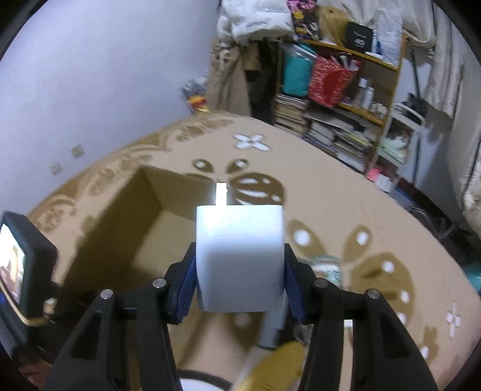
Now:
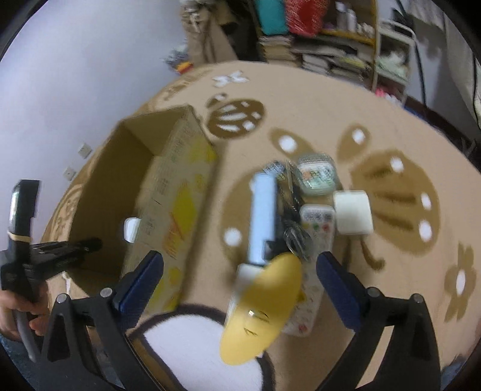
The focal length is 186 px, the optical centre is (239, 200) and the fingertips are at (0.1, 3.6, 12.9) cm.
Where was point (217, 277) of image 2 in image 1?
[223, 352]
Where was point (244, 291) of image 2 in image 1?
[253, 367]
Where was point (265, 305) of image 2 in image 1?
[270, 379]
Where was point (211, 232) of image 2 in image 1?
[222, 312]
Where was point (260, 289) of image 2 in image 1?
[267, 367]
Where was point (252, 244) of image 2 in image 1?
[263, 331]
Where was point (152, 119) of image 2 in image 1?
[175, 178]
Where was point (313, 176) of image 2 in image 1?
[323, 277]
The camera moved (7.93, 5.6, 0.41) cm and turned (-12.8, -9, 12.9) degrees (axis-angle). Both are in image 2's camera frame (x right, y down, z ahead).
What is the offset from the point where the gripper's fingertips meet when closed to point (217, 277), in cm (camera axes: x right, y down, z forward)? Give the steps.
Match in image 1: (223, 352)
Lens distortion: too large to triangulate
Estimated depth ≈ 21.8 cm
Right of the camera ≈ -2.8 cm
Down from the camera ≈ 9.7 cm
Offset = (right, down, depth) - fingertips = (-2.8, 9.7, 21.8) - (0.1, 3.6, 12.9) = (-2.9, 6.1, 8.9) cm
Between the fingers? no
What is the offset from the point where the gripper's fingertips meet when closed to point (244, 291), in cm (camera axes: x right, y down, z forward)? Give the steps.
Match in image 1: (253, 367)
Lens distortion: too large to triangulate
Estimated depth ≈ 17.9 cm
Right of the camera ≈ 0.6 cm
Down from the camera ≈ 9.6 cm
Offset = (right, down, depth) - fingertips = (0.6, 9.6, 17.9) - (0.1, 3.6, 12.9) = (0.5, 6.0, 5.0) cm
Between the fingers? no
